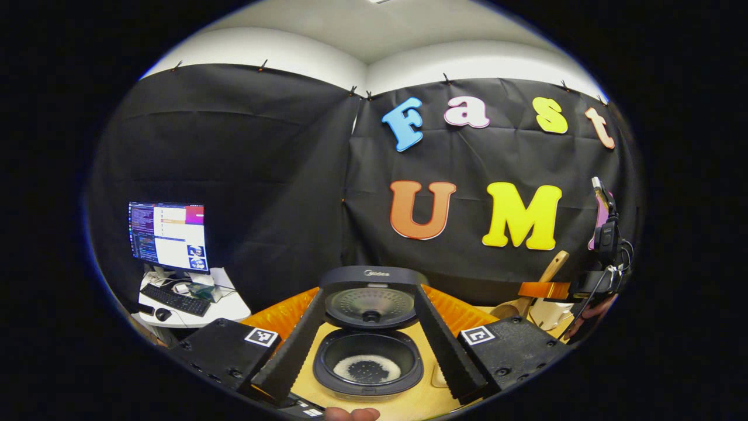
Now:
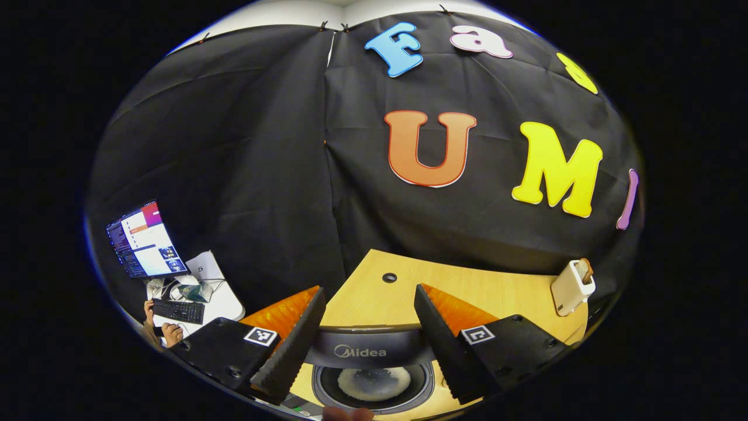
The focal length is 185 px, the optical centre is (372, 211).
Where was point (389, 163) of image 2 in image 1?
[390, 221]
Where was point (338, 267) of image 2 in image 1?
hidden
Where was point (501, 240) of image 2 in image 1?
[477, 277]
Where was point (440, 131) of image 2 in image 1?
[429, 197]
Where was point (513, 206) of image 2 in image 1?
[484, 250]
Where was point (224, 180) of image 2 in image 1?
[257, 212]
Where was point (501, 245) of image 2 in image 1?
[477, 282]
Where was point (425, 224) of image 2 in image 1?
[415, 268]
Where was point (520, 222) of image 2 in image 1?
[491, 262]
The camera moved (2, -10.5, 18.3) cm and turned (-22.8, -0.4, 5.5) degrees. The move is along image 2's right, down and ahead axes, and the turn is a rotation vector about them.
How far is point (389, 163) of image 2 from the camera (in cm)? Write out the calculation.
Same point in image 1: (390, 221)
Lens distortion: too large to triangulate
Depth by eye: about 67.2 cm
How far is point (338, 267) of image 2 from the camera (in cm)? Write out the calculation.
Same point in image 1: hidden, so can't triangulate
Depth by eye: about 103.9 cm
